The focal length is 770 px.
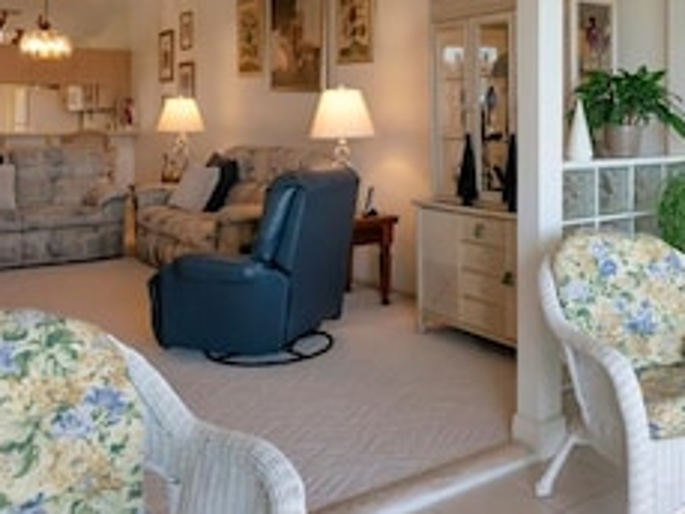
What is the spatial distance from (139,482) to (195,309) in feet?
8.20

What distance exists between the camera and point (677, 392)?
2.22 meters

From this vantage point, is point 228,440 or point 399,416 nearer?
point 228,440

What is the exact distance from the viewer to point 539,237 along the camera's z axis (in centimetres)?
279

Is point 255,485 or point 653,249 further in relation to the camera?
point 653,249

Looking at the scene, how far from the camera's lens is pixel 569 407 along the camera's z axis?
2.99 meters

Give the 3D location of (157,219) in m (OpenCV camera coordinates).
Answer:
(-1.24, -0.32, 5.98)

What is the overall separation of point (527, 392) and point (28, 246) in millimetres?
5079

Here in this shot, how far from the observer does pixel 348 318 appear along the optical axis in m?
4.96

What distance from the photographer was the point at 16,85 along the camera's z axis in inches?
461

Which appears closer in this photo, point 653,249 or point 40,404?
point 40,404

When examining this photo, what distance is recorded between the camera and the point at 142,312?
17.8 ft

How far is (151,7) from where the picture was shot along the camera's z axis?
9.39 meters

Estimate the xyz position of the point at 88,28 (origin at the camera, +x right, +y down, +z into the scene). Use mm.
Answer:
(-3222, -3083, 10785)

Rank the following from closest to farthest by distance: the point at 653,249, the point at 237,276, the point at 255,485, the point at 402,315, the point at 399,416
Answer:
the point at 255,485
the point at 653,249
the point at 399,416
the point at 237,276
the point at 402,315

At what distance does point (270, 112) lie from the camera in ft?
22.1

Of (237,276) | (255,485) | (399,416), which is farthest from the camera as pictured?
(237,276)

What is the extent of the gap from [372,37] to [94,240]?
3156 mm

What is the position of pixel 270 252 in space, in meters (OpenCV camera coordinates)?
(-0.32, -0.05, 4.18)

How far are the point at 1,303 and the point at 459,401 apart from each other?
3.53m

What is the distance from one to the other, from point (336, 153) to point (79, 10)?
623cm

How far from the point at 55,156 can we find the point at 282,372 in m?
4.11

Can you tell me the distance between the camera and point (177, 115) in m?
7.65
